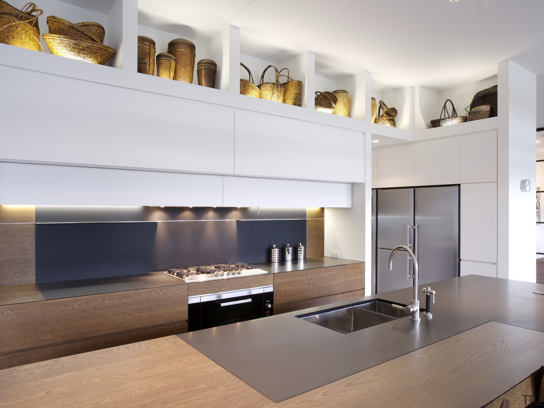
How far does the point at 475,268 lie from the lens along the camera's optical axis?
395 cm

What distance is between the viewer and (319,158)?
3625mm

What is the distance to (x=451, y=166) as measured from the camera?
4223 millimetres

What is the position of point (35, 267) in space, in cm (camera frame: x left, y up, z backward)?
(171, -46, -257)

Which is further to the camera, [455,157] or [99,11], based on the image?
[455,157]

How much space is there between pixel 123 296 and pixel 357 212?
2.64 meters

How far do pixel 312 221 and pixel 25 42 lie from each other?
3.16 meters

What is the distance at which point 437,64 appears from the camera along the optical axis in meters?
3.83

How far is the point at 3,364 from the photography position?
202 centimetres

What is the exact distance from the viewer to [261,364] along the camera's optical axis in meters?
1.34

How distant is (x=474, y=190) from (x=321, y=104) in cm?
194

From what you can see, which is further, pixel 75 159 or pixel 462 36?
pixel 462 36

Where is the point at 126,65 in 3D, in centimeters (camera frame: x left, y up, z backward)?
(101, 97, -250)

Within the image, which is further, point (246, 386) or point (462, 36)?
point (462, 36)

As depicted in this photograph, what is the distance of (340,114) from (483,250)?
83.1 inches

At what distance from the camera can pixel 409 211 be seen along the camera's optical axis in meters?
4.62

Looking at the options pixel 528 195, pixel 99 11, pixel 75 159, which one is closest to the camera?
pixel 75 159

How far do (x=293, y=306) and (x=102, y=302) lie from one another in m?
1.67

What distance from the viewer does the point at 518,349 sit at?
1.58 meters

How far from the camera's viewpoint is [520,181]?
388 cm

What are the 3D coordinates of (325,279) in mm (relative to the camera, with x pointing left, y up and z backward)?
(-526, -746, -3577)

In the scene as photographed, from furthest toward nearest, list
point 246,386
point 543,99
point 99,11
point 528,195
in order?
point 543,99 → point 528,195 → point 99,11 → point 246,386

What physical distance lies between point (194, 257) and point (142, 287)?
2.86 feet
